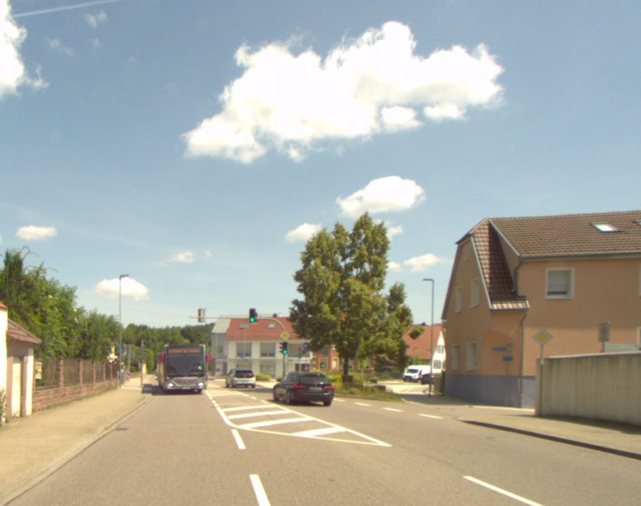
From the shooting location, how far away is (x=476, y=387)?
29.6m

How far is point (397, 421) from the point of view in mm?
17180

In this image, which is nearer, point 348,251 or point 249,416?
point 249,416

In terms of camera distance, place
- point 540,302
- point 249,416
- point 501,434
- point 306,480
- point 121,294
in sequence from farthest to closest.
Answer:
1. point 121,294
2. point 540,302
3. point 249,416
4. point 501,434
5. point 306,480

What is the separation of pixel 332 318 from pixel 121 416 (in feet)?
61.1

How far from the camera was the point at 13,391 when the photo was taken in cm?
1225

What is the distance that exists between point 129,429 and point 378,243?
2393cm

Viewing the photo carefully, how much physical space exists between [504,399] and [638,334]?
19.3 feet

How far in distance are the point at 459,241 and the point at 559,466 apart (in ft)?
77.3

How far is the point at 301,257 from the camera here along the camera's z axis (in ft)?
120

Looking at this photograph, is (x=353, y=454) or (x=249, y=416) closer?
(x=353, y=454)

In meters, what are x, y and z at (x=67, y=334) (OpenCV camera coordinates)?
(-10.25, 2.99, 19.56)

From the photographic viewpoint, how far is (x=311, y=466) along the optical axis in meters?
8.58

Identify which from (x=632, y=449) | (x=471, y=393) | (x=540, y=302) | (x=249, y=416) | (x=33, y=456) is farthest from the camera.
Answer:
(x=471, y=393)

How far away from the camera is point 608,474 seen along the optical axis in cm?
981

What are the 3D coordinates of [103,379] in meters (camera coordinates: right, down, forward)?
(-12.18, 6.78, 27.24)

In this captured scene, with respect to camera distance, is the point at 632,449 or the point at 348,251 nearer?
the point at 632,449

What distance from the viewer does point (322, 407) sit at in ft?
72.8

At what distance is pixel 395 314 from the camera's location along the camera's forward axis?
3269 centimetres

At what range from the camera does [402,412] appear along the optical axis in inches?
834

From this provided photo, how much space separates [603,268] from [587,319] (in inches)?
93.2

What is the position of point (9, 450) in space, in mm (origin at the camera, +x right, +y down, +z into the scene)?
(-6180, 3824, 8845)

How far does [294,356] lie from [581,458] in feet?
218
